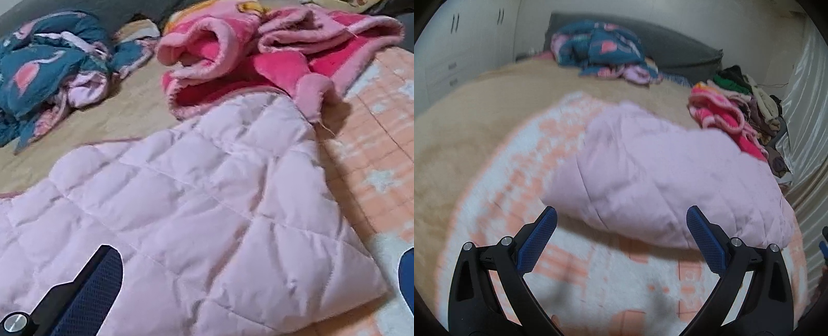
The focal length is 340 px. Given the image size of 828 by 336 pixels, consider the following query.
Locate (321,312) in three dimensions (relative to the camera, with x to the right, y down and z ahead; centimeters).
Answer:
(7.4, 9.9, 20.7)

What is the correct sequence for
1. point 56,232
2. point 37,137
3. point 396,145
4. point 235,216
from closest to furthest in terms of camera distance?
1. point 235,216
2. point 56,232
3. point 396,145
4. point 37,137

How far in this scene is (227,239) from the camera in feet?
0.796

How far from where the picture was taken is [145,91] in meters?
0.958

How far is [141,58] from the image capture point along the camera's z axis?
1.282 meters

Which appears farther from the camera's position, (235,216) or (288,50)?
(288,50)

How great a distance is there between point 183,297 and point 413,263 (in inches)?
6.50

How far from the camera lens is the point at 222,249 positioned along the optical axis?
0.238 meters

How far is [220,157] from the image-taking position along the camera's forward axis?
322 millimetres

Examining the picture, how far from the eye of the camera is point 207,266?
0.231 metres

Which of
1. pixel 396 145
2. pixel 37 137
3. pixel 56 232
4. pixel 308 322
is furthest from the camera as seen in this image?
pixel 37 137

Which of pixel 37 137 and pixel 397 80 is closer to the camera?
pixel 397 80

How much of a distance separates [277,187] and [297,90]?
8.29 inches

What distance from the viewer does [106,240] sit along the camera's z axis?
0.273 metres

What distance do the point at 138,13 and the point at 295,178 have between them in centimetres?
179.6

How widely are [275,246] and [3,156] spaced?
1.254 m

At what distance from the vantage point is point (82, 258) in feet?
0.870

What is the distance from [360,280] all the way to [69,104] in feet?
3.650

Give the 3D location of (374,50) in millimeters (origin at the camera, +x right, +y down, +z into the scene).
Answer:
(303, -218, 552)

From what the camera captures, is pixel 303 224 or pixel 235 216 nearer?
pixel 303 224

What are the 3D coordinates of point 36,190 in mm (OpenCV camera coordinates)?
(-206, 28, 375)

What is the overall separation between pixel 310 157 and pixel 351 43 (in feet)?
1.464

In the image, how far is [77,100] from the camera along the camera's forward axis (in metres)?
1.073
